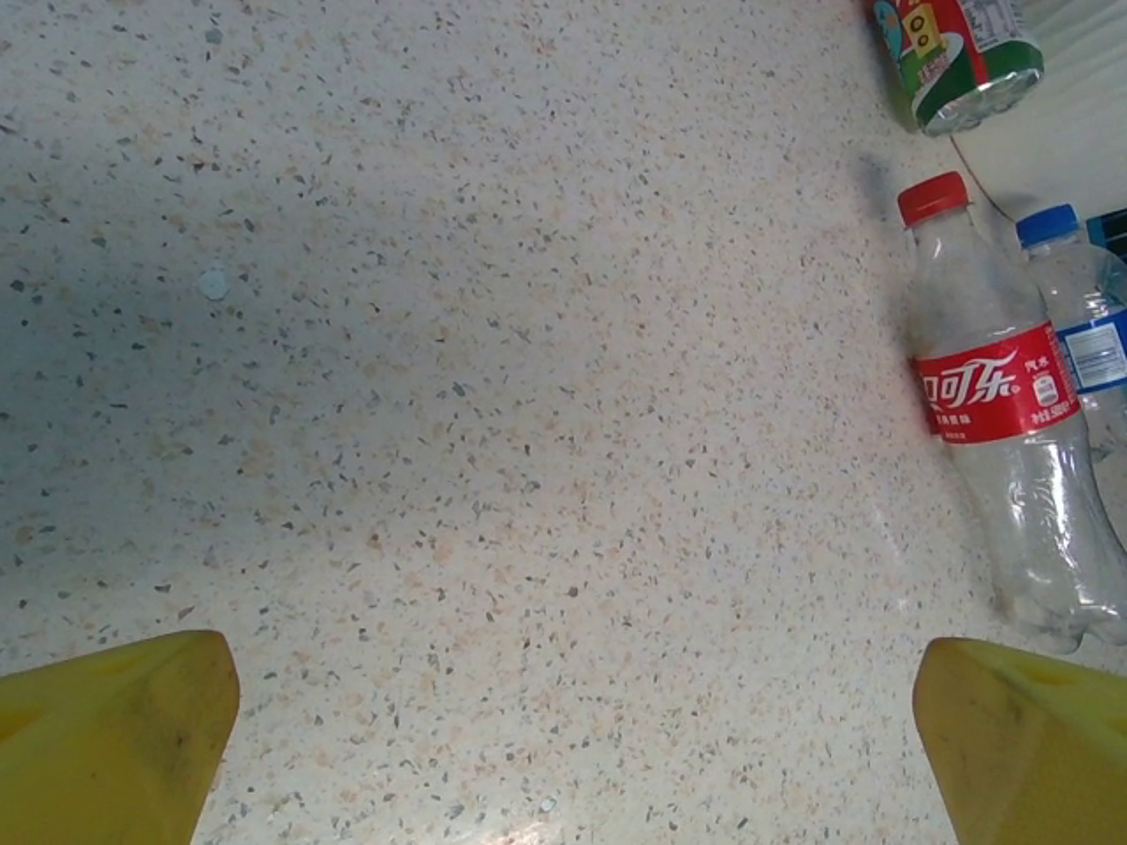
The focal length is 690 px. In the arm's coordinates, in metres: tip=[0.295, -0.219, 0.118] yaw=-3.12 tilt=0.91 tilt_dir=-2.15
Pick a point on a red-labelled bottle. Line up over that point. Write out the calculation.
Red-labelled bottle: at (1001, 414)
Where the gripper would land: (334, 631)
Offset right in the picture ≈ 0.288 m
Offset up in the picture ≈ 0.092 m
Picture right, in the arm's axes = (cos(yaw), sin(yaw)) = (cos(-3.12), sin(-3.12)) = (-1.000, -0.022)
Picture up, in the arm's axes = (-sin(yaw), cos(yaw)) = (0.022, -1.000)
Move = offset right × picture right + offset up × picture up = 0.288 × (-1.000, -0.022) + 0.092 × (0.022, -1.000) = (-0.286, -0.098) m
Target = tip + move = (0.295, -0.219) + (-0.286, -0.098) = (0.009, -0.317) m
Length of the move = √((-0.286)² + (-0.098)²) = 0.302 m
Already lined up (within 0.02 m)? 0.302 ≥ 0.02, so no
